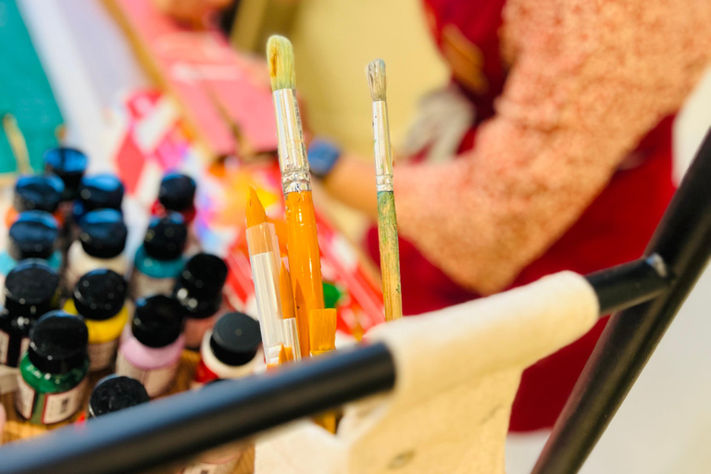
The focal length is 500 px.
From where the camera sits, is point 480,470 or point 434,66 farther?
point 434,66

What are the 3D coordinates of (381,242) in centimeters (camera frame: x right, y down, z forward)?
(1, 0, 26)

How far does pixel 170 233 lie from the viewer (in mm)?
438

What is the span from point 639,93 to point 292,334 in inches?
13.4

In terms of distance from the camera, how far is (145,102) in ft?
2.38

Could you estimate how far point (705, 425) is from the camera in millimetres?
620

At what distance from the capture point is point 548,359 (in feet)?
1.91

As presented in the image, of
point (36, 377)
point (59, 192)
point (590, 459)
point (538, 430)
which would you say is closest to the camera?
point (36, 377)

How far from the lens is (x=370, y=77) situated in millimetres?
259

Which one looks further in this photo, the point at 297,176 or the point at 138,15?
the point at 138,15

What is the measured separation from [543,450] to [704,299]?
1.63ft

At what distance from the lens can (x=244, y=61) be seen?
0.87 m

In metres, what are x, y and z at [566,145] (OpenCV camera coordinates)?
(0.17, -0.07, 0.41)

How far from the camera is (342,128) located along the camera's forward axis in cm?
130

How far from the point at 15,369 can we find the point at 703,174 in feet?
1.45

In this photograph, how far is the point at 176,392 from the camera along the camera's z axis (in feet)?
1.32

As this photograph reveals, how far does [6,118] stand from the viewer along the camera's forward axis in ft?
1.98

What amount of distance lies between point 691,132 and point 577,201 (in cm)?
44

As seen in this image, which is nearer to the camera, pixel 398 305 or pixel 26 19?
pixel 398 305

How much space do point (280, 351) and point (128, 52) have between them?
73 cm

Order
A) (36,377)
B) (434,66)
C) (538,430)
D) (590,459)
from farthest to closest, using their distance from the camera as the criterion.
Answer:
(434,66), (590,459), (538,430), (36,377)

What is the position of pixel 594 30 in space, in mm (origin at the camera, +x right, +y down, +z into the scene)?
(175, -151, 367)

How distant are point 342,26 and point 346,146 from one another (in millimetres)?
291
